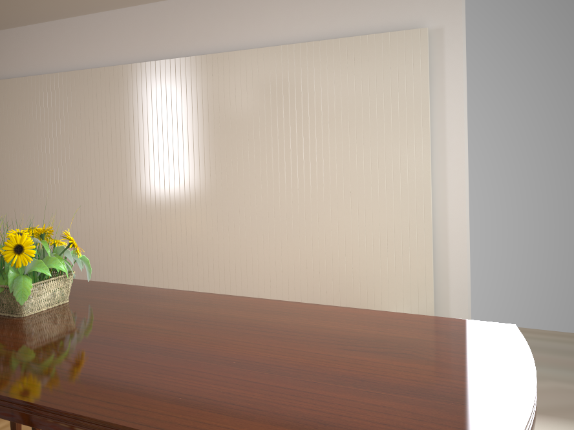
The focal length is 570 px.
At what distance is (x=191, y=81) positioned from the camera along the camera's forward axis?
4.51 metres

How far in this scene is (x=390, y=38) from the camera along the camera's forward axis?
149 inches

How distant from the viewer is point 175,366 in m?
1.13

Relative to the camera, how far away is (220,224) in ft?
14.9

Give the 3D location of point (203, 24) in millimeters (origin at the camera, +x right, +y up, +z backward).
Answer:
(-673, 1536, -4481)

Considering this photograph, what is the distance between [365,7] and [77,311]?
3121 millimetres

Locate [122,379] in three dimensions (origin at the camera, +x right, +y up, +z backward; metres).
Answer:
(-0.30, -0.30, -1.07)

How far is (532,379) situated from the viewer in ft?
3.38

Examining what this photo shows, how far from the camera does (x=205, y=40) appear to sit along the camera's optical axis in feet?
14.7

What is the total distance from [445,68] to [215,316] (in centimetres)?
285

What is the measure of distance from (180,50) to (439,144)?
2249mm

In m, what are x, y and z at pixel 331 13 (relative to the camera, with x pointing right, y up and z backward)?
(0.32, 1.45, -4.01)

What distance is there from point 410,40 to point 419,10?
0.22m

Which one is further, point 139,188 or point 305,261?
point 139,188

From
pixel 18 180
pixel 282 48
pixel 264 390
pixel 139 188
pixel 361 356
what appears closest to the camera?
pixel 264 390

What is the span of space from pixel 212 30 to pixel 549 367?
3.30 meters

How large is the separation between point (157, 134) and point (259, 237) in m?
1.25

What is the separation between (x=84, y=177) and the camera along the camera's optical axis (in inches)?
201

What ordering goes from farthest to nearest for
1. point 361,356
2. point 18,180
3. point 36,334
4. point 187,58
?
point 18,180
point 187,58
point 36,334
point 361,356

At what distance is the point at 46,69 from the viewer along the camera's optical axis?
5.28 meters

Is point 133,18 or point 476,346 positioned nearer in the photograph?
point 476,346

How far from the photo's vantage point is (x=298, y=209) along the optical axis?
4222mm

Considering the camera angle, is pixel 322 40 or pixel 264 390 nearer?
pixel 264 390
